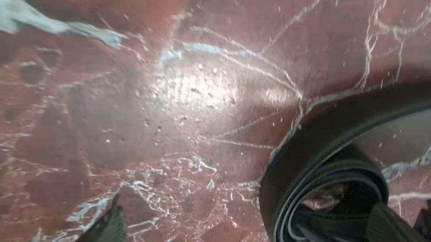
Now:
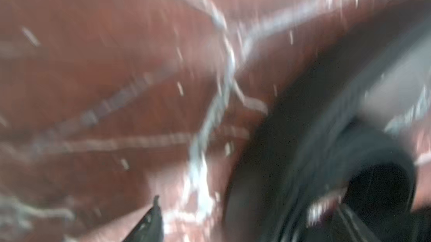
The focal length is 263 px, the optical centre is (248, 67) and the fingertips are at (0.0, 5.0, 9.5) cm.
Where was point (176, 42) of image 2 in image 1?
[277, 104]
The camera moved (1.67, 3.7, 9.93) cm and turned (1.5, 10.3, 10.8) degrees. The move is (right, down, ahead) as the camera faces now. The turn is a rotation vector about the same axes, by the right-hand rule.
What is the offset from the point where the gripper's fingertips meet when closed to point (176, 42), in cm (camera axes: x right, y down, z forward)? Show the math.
Same point in image 1: (277, 104)
Lens distortion: small, but non-square pixels can throw off triangulation
Depth by eye ≈ 9.1 cm
Right of the camera = (x - centre x) * depth / focal length = (176 - 248) * 9.1 / 263 = -2.5 cm
Down from the camera = (y - centre y) * depth / focal length = (42 - 67) * 9.1 / 263 = -0.9 cm
Offset = (right, down, depth) - fingertips = (-2.5, -0.9, 9.1) - (0.0, 5.0, 9.5) = (-2.5, -5.9, -0.4) cm
Would closing now pinch that exact spot? no
